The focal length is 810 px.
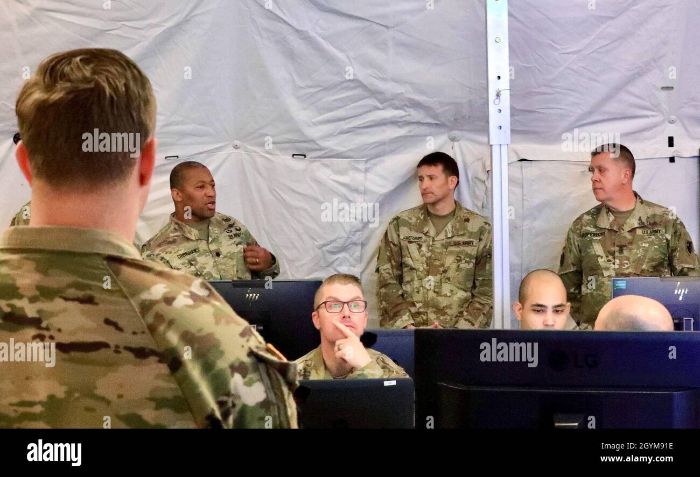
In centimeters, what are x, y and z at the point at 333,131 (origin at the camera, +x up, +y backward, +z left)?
(55, -411, 9)

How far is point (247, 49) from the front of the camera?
4059mm

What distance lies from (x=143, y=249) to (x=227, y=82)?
0.94 meters

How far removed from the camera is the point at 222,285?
2496mm

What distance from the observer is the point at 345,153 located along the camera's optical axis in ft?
13.6

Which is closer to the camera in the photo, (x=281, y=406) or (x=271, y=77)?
(x=281, y=406)

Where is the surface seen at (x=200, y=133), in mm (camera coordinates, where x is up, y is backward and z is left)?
(525, -4016, 744)

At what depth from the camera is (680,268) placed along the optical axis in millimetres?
3936

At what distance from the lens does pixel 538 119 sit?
13.6 ft

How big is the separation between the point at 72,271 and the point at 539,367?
3.04 ft

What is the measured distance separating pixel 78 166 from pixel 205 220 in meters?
2.39

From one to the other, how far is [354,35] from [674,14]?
1620mm

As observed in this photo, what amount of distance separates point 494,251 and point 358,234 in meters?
1.05

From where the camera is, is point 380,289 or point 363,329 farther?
point 380,289

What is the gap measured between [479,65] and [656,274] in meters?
1.37

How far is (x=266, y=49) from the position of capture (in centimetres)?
405

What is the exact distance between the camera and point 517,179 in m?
4.12

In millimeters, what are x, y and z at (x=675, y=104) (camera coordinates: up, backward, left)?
(685, -4121, -1663)

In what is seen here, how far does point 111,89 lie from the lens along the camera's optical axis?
5.25 ft

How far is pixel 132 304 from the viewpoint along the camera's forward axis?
1.44 metres
